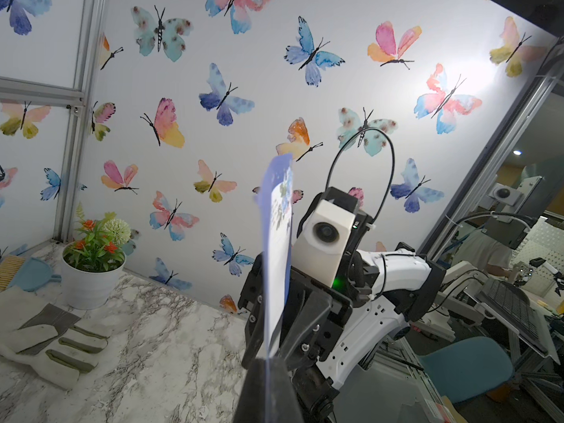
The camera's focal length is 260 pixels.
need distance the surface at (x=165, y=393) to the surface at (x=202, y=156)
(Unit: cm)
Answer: 54 centimetres
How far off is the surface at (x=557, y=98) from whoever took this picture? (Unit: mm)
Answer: 728 millimetres
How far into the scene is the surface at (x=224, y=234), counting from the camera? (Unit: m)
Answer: 0.80 metres
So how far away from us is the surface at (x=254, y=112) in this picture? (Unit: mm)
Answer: 703 millimetres
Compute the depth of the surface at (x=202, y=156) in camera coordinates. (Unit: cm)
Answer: 73 centimetres
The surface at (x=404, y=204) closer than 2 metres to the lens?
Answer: Yes
